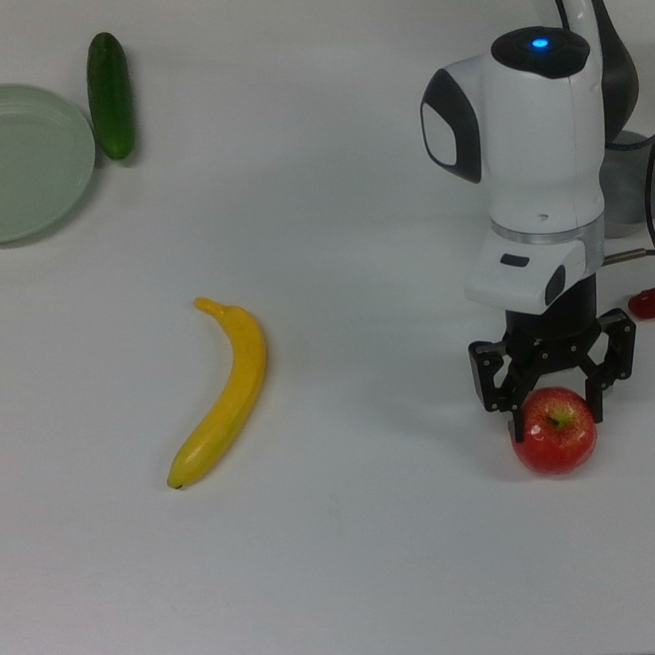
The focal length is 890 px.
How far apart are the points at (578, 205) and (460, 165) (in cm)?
9.9
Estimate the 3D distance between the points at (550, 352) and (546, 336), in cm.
3.2
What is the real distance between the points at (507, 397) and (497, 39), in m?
0.31
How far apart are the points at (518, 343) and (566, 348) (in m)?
0.04
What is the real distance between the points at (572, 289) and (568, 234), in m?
0.06
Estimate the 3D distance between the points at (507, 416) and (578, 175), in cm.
24.5
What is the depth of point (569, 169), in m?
0.63
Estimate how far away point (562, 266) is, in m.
0.66
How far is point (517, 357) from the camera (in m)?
0.75
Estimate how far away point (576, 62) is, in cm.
60.8
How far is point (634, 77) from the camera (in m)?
0.73
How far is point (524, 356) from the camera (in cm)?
75.0
